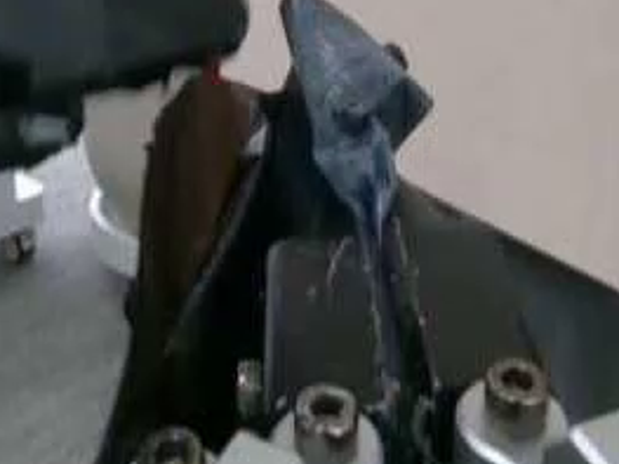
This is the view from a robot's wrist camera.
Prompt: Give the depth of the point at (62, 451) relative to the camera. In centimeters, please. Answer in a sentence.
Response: The distance between the lens and the point at (62, 451) is 87.6 centimeters.

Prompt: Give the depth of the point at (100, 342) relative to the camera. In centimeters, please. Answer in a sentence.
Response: The distance between the lens and the point at (100, 342) is 107.8 centimeters.

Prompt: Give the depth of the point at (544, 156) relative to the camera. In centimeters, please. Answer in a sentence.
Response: The distance between the lens and the point at (544, 156) is 49.4 centimeters.

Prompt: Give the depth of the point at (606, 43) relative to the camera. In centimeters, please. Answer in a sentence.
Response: The distance between the lens and the point at (606, 43) is 45.8 centimeters.

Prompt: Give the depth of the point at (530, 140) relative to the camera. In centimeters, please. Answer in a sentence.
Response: The distance between the lens and the point at (530, 140) is 49.8 centimeters.

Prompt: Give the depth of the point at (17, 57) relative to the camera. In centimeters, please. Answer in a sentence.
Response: The distance between the lens and the point at (17, 57) is 7.8 centimeters.

